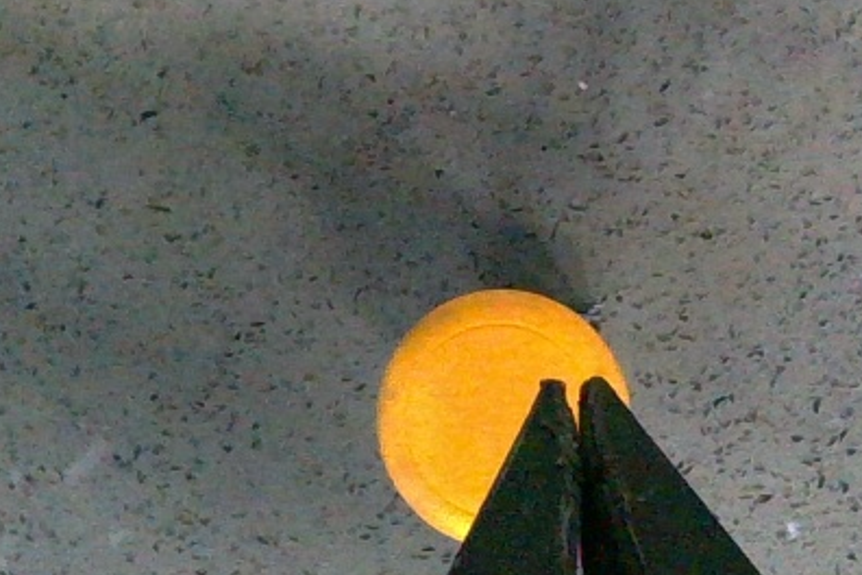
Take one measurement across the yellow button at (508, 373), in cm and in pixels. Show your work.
Real size ≈ 3.5 cm
Endpoints: (391, 472), (578, 316)
Size in the image = √((578 − 391)² + (472 − 316)²) = 244 px
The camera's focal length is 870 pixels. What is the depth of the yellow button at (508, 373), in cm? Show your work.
Depth = focal length × real size / size in the image = 870 × 3.5 / 244 = 12.5 cm
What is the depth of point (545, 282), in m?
0.20
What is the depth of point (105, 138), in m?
0.21
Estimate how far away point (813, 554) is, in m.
0.18
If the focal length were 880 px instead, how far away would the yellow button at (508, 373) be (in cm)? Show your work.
Depth = focal length × real size / size in the image = 880 × 3.5 / 244 = 12.6 cm
